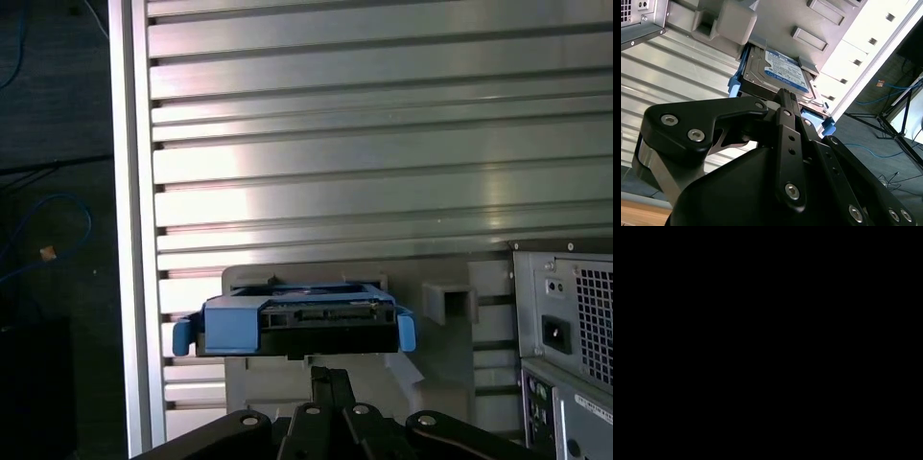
Need to know the nearer one: the disk at [779, 70] or the spot at pixel [731, 60].

The disk at [779, 70]

Is the spot at pixel [673, 130] nearer to the camera than the spot at pixel [909, 69], or the other way round?

The spot at pixel [673, 130]

camera to the spot at pixel [852, 164] distance pls

10.0 cm

How far away does the spot at pixel [751, 90] sit from the point where this was shot?

17.8 cm

For this photo, is the spot at pixel [762, 177] or the spot at pixel [654, 91] closer to the camera?

The spot at pixel [762, 177]

Straight-line distance, the spot at pixel [731, 60] to the disk at [779, 70]?

12.6 cm

